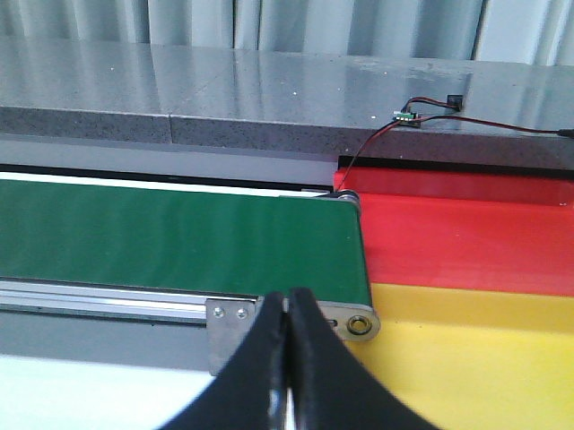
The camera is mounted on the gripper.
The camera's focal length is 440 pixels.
(1) What is the depth gap between the gripper fingertips and the yellow tray located at (475,359), along the approach direction only?
Solution: 17.8 cm.
(2) What is the remaining forward travel for the fingers to reach the red tray located at (466,236)?
Solution: 36.0 cm.
(3) Is the yellow tray located at (475,359) leftward or rightward of the gripper?
Solution: Right.
(4) Should the TCP slide left or right to align with the red tray located at (466,236)?
Solution: Right.
(5) How far above or below the gripper's pointing line does the yellow tray located at (475,359) sit in the in-hand camera?
Solution: 15.8 cm down.
